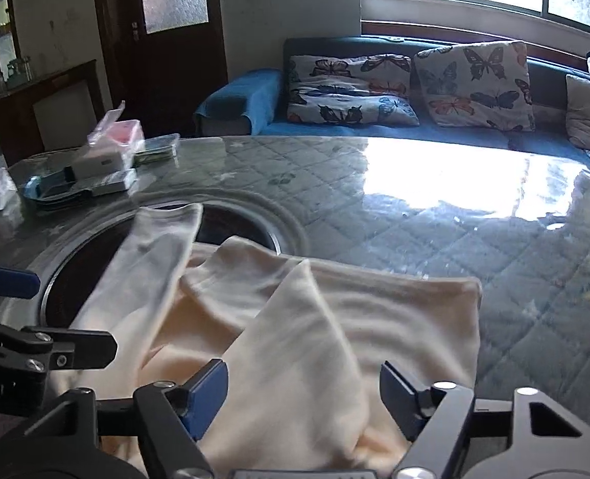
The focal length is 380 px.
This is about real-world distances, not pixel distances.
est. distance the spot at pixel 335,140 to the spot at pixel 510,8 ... 2.628 meters
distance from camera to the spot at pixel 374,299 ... 0.272 meters
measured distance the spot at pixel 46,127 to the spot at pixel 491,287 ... 2.933 meters
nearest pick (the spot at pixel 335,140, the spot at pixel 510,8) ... The spot at pixel 335,140
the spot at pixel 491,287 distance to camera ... 0.285 meters
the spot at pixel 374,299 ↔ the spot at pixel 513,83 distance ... 1.897 meters
